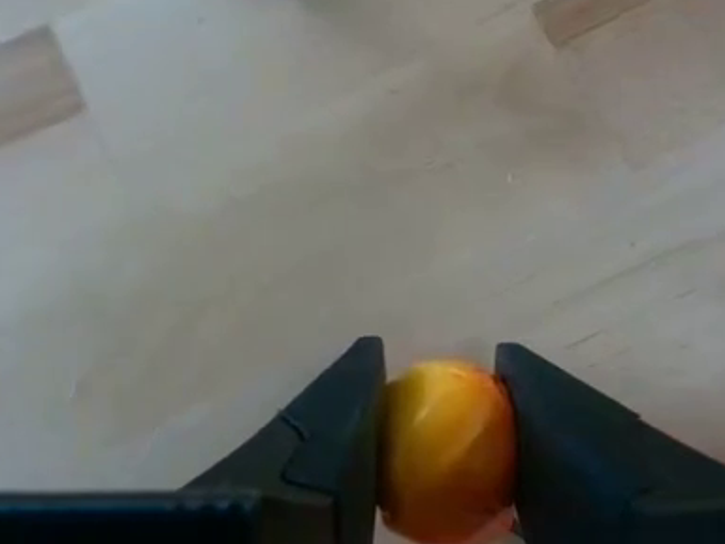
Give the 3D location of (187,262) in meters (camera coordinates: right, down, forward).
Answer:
(-0.035, -0.002, 0.123)

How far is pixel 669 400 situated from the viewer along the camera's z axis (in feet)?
0.39

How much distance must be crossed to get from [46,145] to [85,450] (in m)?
0.06

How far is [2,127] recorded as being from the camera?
0.420ft

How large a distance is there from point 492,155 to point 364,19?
0.04 m

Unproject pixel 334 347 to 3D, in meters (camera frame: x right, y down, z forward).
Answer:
(-0.005, 0.015, 0.121)

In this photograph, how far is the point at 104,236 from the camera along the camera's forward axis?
0.12m

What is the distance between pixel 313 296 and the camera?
12.2 cm

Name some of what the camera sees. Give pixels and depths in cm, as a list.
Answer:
- orange-yellow fruit (439, 452): 8.9 cm

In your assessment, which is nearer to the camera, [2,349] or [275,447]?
[275,447]

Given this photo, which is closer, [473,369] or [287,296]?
[473,369]

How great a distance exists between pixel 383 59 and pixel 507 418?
3.19 inches

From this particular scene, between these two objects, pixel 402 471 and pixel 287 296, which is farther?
pixel 287 296

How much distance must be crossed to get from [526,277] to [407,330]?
0.03m

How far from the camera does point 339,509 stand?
64 millimetres

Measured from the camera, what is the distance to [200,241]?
0.407 ft

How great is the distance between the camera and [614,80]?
0.13m

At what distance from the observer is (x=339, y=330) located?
4.77 inches
